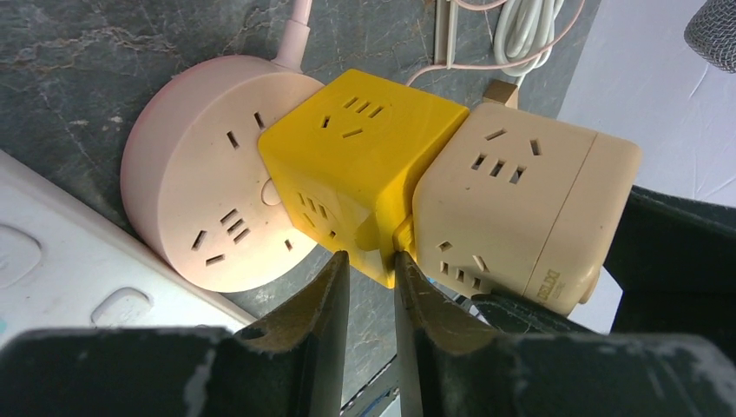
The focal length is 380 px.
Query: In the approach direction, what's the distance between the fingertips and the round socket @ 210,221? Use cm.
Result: Approximately 0.6 cm.
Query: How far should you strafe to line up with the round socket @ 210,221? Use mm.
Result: Left 60 mm.
